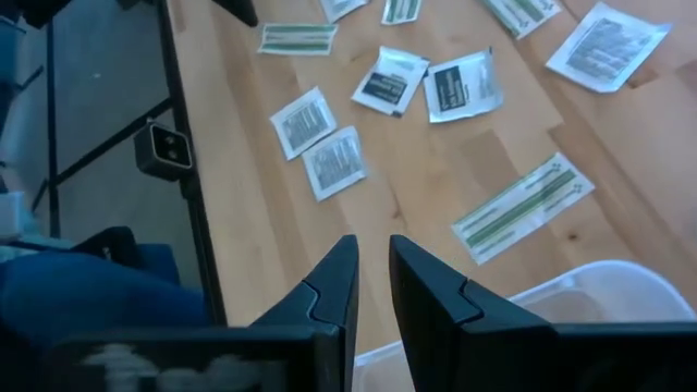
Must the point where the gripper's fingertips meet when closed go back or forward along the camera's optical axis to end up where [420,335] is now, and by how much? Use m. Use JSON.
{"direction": "back", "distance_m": 0.031}

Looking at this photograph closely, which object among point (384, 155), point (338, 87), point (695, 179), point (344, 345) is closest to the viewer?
point (344, 345)

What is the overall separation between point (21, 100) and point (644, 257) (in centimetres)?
319.9

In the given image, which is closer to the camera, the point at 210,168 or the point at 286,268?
the point at 286,268

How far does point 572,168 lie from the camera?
0.237 metres

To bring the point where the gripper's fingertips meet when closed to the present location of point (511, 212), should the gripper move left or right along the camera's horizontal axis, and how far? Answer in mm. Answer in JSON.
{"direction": "right", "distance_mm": 104}

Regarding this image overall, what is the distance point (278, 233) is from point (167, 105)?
1.644m

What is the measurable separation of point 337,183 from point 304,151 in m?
0.049

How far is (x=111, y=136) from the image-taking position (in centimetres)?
181.3

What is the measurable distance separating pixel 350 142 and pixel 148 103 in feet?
5.860

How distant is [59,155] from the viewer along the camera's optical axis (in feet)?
6.500

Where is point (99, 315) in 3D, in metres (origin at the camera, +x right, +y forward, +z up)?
(-0.373, 0.530, -0.185)

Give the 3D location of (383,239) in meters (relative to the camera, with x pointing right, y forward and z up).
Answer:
(0.029, 0.279, -0.036)

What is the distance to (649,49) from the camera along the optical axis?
0.768 feet

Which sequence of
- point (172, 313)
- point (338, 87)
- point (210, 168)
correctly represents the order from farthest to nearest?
1. point (172, 313)
2. point (210, 168)
3. point (338, 87)

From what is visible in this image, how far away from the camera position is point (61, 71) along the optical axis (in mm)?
2189

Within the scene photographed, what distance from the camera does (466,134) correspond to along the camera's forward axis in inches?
10.72

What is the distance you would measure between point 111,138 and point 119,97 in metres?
0.235

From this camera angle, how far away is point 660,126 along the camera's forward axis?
223 millimetres

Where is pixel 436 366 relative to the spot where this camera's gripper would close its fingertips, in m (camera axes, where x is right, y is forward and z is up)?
(0.007, -0.039, -0.016)

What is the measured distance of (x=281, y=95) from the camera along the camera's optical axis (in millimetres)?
356

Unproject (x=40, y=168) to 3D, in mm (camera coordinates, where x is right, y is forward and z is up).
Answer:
(-1763, 2023, 142)

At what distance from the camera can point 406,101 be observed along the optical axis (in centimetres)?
29.9

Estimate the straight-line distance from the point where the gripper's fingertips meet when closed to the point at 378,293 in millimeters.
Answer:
173

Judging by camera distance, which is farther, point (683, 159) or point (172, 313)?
point (172, 313)

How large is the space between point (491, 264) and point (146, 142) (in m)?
0.323

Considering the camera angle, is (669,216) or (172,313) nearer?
(669,216)
